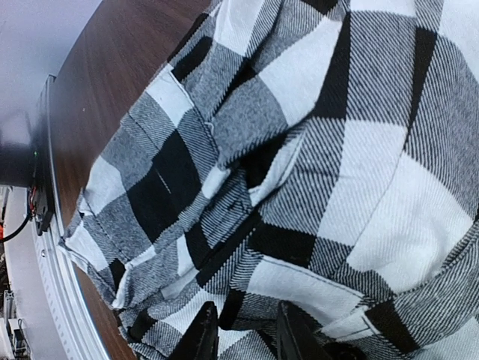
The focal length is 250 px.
Q: Which direction and how far sideways to align the fingertips with the cloth at pixel (314, 165) (centimeters)? Roughly is fine. Tell me briefly.
A: Should be 2 cm to the right.
